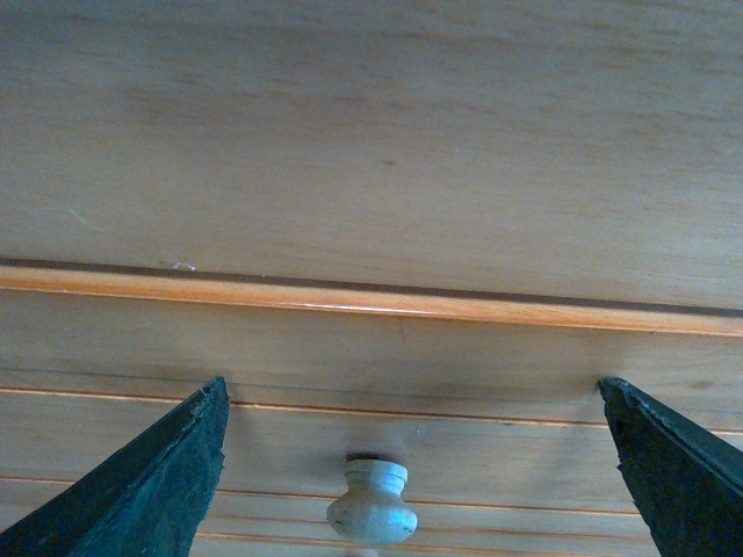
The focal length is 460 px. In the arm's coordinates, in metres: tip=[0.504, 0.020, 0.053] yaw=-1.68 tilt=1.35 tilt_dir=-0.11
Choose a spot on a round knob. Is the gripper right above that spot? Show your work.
Round knob: pixel (369, 515)
Going straight down, the gripper lands at: (408, 387)
Offset right in the picture ≈ -0.007 m
Offset up in the picture ≈ -0.010 m
Picture right, in the arm's axes = (cos(yaw), sin(yaw)) = (cos(-1.68), sin(-1.68)) = (-0.109, -0.994)
Picture up, in the arm's axes = (-sin(yaw), cos(yaw)) = (0.994, -0.109)
Move = offset right × picture right + offset up × picture up = -0.007 × (-0.109, -0.994) + (-0.010) × (0.994, -0.109) = (-0.009, 0.008) m
Target = tip + move = (0.504, 0.020) + (-0.009, 0.008) = (0.495, 0.028) m
Distance to move = √((-0.009)² + 0.008²) = 0.012 m
Lined up (within 0.02 m)? 0.012 < 0.02, so yes
